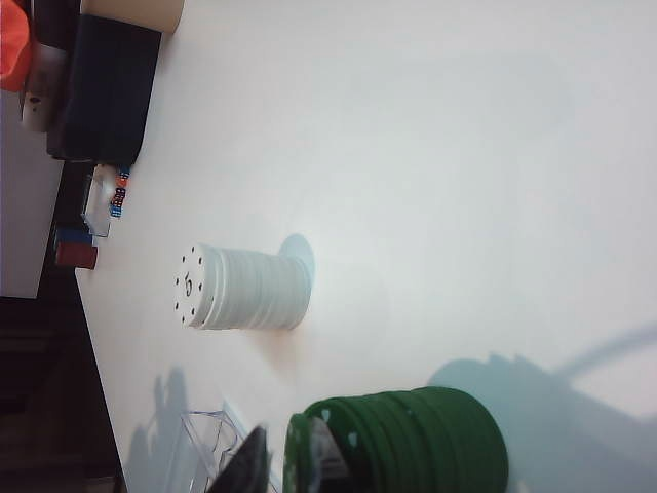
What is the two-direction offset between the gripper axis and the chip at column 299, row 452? left: 0.001 metres, down: 0.031 metres
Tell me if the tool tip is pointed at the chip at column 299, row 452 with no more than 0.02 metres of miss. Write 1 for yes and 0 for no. 0
